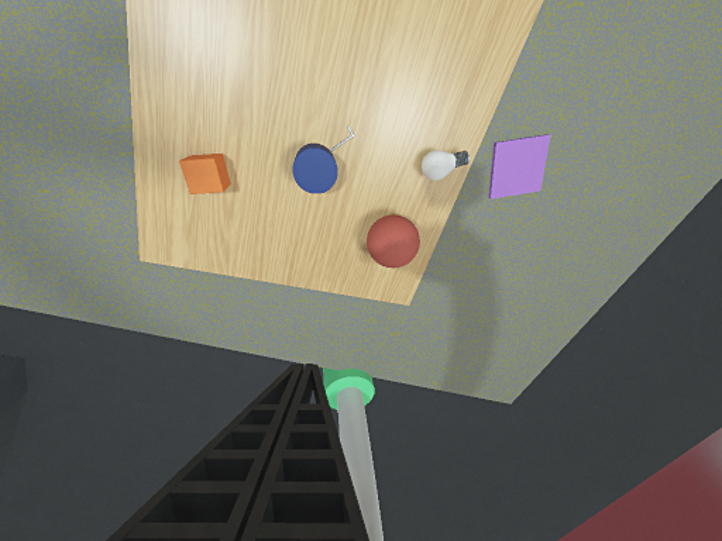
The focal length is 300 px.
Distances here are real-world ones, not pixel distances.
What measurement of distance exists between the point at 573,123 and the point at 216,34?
0.408 m

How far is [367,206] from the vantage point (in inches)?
15.16

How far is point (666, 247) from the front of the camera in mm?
1692

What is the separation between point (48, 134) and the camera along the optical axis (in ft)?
0.994

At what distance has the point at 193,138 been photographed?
0.322 m

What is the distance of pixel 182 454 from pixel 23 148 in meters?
2.333

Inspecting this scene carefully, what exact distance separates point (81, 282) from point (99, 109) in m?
0.218

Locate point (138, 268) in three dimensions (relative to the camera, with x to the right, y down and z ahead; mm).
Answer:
(-284, -3, 385)

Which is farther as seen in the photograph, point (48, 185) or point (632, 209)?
point (632, 209)

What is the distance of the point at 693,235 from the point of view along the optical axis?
1.678m

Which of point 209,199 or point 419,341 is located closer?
point 209,199

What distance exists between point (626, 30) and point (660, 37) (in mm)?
46

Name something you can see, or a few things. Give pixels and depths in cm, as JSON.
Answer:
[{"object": "bulb", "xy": [443, 164], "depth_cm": 33.8}, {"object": "tile", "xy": [518, 165], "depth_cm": 38.1}, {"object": "block", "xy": [205, 173], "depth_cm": 30.9}, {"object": "cylinder", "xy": [315, 168], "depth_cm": 31.6}, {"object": "ball", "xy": [392, 241], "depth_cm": 34.5}]

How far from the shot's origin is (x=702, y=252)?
1.752 metres

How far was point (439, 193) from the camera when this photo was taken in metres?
0.390

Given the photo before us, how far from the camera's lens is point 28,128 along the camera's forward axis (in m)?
0.299

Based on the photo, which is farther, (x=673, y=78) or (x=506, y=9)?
(x=673, y=78)

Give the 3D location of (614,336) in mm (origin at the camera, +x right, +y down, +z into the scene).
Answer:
(1697, 440, 2015)
